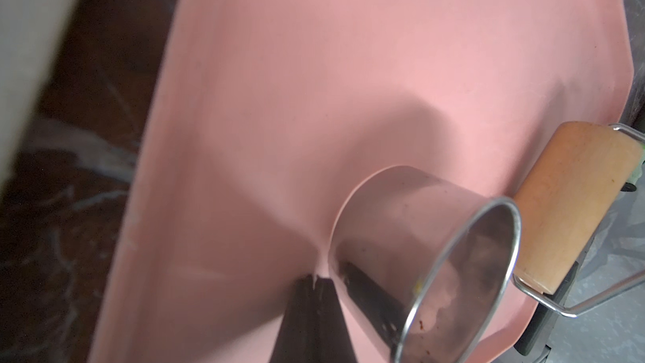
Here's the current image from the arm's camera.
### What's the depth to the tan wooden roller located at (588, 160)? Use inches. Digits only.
6.0

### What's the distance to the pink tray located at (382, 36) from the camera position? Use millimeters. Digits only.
82

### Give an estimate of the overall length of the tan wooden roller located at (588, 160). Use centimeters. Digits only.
9.5

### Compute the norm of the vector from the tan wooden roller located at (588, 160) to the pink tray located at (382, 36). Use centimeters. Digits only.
16.0

